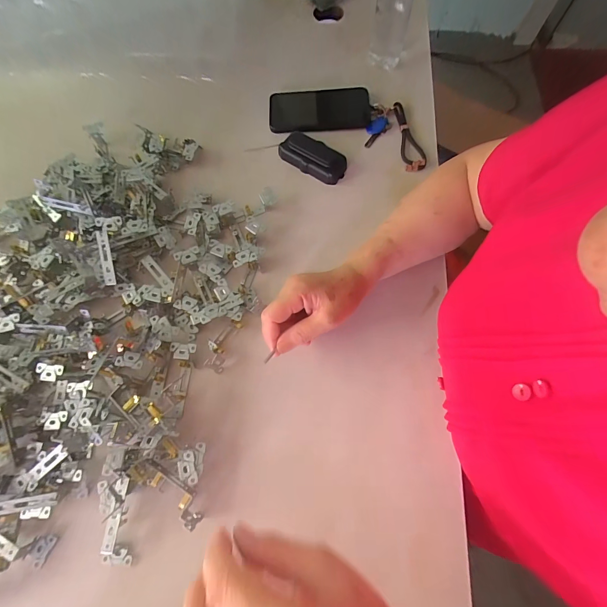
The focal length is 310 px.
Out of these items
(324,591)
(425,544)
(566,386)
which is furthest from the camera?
(425,544)

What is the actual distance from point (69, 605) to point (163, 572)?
10.1cm

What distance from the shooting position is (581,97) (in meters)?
0.250

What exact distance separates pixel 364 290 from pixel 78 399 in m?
0.360

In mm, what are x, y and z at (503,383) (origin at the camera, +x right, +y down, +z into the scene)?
(152, 61, 232)

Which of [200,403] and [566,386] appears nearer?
[566,386]

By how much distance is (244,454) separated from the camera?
36.4 cm

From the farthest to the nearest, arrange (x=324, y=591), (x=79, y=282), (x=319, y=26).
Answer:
(x=319, y=26) > (x=79, y=282) > (x=324, y=591)

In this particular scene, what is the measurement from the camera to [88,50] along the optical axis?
0.455 meters

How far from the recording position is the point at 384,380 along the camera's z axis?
0.379 m

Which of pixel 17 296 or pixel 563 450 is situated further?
pixel 17 296

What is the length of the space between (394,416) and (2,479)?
0.444 meters

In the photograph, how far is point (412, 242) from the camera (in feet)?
1.260

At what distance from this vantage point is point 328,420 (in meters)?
0.374

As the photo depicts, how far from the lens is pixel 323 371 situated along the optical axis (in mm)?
385

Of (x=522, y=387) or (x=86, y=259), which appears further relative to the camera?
(x=86, y=259)

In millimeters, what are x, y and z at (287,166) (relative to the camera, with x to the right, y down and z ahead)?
(-26, -218, 492)

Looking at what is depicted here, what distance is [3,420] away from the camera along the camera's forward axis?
34.8 centimetres

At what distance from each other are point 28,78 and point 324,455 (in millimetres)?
693

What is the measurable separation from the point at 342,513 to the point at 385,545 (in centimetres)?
5.5

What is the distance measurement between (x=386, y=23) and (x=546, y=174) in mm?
471

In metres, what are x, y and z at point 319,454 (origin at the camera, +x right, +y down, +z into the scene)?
(0.019, 0.179, 0.365)

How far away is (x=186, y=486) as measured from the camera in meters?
0.336
